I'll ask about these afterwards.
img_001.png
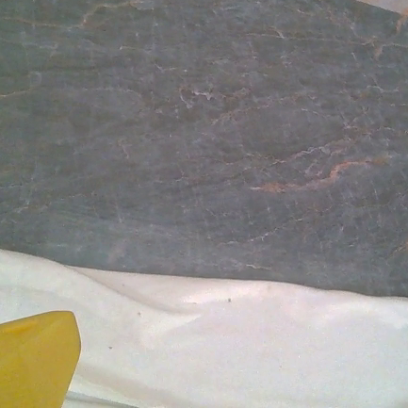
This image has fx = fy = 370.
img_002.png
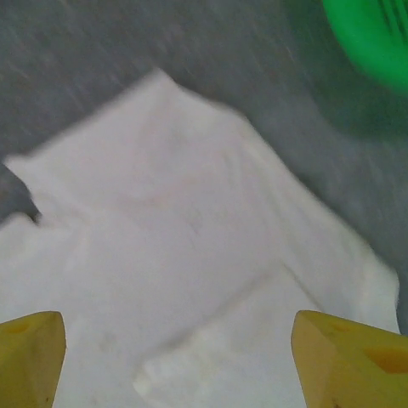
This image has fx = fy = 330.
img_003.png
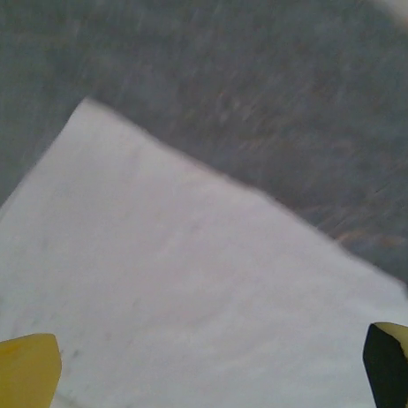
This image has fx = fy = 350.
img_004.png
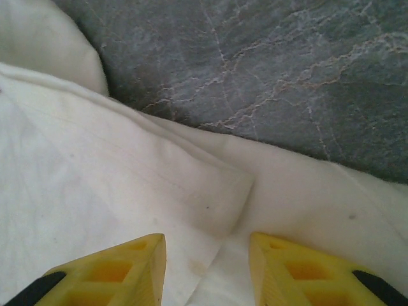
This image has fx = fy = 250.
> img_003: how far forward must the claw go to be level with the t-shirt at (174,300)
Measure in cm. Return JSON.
{"result_cm": 17.4}
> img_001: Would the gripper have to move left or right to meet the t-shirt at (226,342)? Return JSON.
{"result": "left"}
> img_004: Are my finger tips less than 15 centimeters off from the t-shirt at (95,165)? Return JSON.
{"result": true}
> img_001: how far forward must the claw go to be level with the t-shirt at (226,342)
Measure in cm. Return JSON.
{"result_cm": 15.9}
